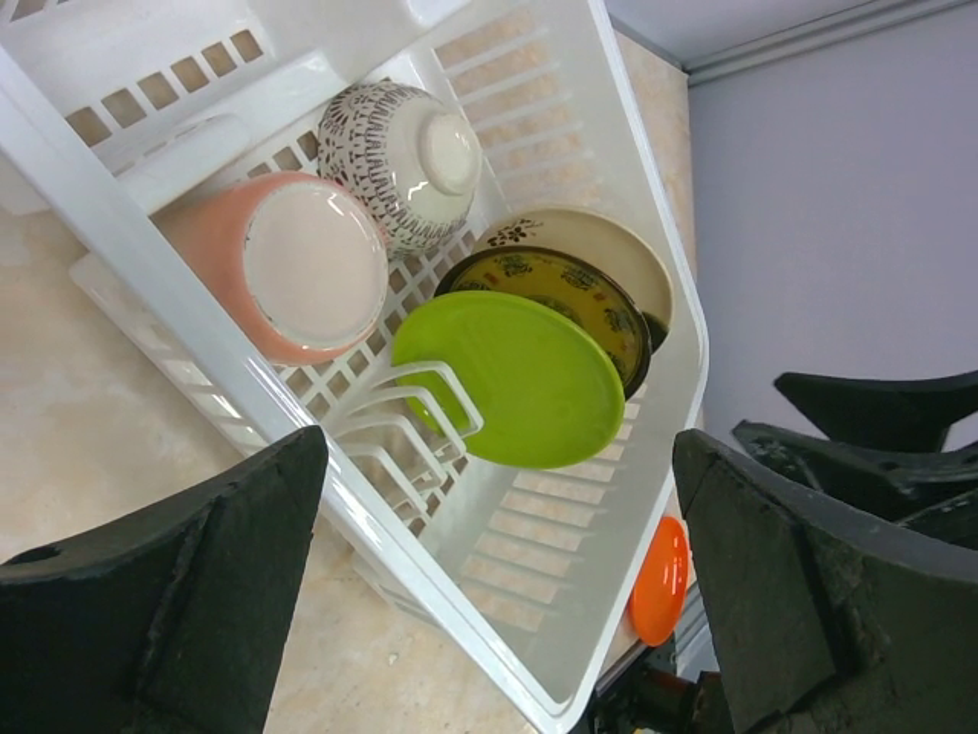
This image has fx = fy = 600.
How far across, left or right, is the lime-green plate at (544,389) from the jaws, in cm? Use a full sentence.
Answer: Measured left/right from the fingertips, the lime-green plate at (544,389) sits 2.7 cm to the right.
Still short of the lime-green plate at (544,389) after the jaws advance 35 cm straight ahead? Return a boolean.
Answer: False
